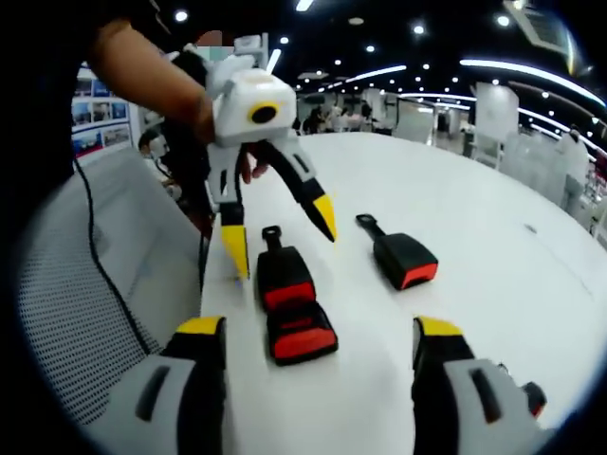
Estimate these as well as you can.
Operator: Camera-to-point (x=275, y=382) range? [millimeters] Leave out the unit.
Robot: 120
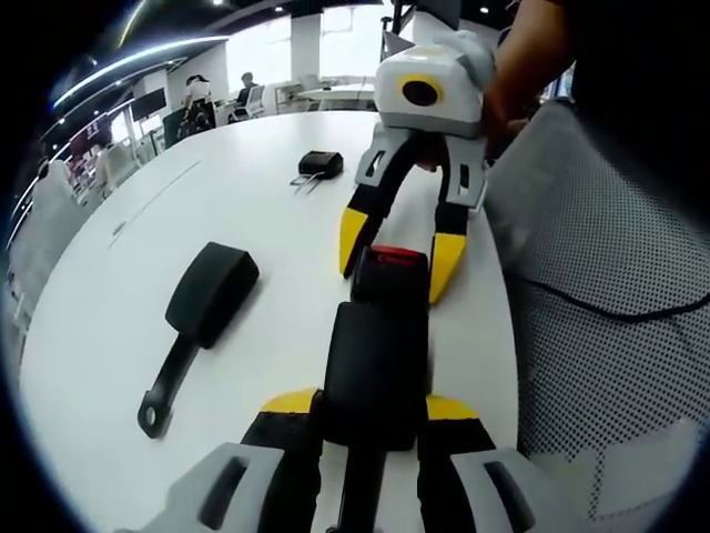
Operator: Camera-to-point (x=189, y=343) range? [millimeters] Leave out the unit.
Robot: 131
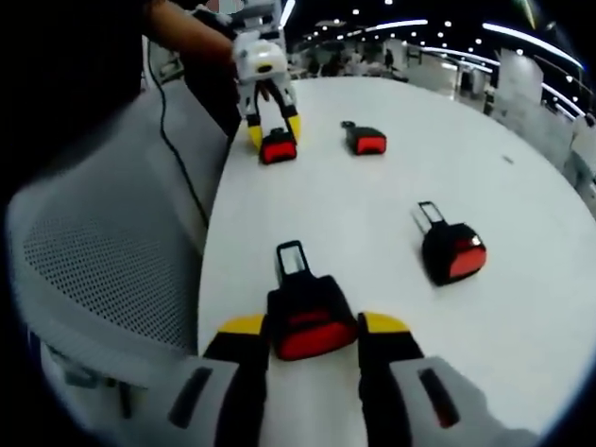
Operator: Camera-to-point (x=307, y=96) range? [millimeters] Leave out the unit.
Robot: 660
